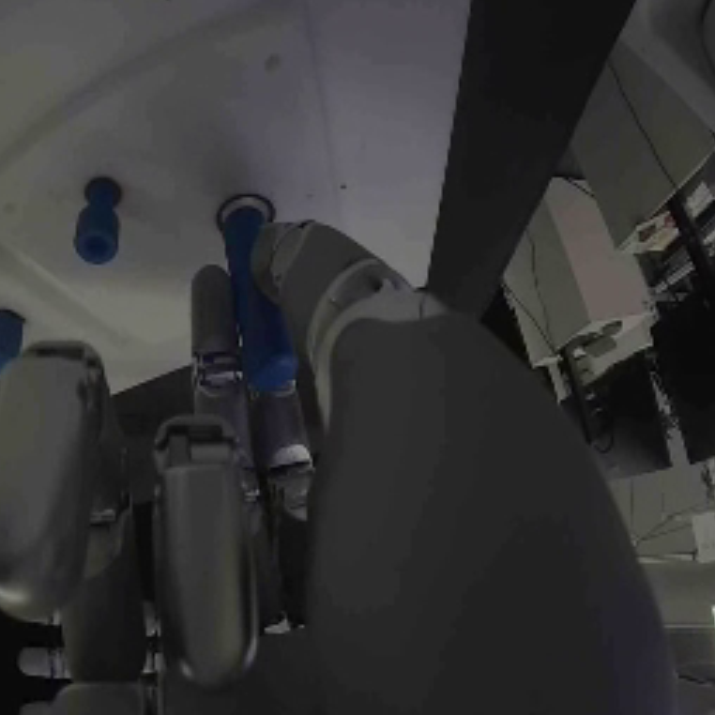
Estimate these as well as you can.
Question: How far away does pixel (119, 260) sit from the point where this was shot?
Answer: Somewhere near 0.129 metres.

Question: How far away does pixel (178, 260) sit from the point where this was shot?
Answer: Somewhere near 0.143 metres.

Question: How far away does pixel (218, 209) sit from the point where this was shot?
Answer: Somewhere near 0.128 metres.

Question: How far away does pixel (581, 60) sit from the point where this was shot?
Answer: Somewhere near 0.123 metres.

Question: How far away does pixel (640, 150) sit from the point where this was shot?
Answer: Somewhere near 0.748 metres.

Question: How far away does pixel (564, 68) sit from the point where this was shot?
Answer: Somewhere near 0.124 metres.

